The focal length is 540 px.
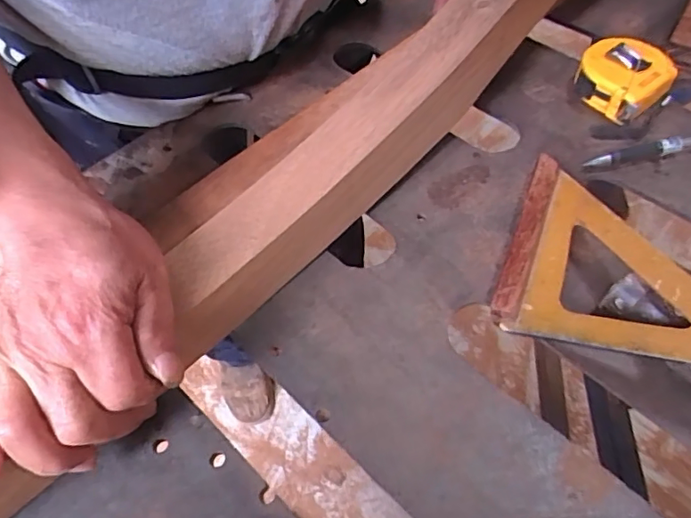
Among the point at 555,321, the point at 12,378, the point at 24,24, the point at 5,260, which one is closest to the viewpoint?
the point at 12,378

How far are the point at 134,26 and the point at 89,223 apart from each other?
0.13 metres

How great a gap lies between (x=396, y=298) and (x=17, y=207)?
0.22 m

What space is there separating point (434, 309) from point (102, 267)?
0.19m

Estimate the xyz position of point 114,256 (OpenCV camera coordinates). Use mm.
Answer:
(-111, -1, 259)

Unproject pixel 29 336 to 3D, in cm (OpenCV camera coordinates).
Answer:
(-14.6, 3.6, 24.9)

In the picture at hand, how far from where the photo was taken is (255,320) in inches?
13.34

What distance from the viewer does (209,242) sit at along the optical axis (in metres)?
0.32

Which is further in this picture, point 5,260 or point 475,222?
point 475,222

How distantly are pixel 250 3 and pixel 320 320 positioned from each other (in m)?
0.21

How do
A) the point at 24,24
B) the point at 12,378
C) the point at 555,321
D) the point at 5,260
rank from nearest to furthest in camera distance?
the point at 12,378 < the point at 5,260 < the point at 555,321 < the point at 24,24

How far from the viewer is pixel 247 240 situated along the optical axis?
0.31 m

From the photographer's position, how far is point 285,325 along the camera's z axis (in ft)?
1.11

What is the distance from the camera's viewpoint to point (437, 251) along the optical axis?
0.36 meters

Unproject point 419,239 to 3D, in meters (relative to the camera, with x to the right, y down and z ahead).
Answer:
(0.052, -0.013, 0.372)

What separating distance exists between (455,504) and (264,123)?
31.9 centimetres

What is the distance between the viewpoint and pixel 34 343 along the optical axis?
24.9 cm

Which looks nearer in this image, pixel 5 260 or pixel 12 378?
pixel 12 378

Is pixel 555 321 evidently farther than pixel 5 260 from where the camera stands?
Yes

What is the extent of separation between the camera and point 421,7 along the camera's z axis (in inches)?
21.08

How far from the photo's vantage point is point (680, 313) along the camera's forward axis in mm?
286

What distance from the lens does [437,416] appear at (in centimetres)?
29.9

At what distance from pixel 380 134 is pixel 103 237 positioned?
0.17 m
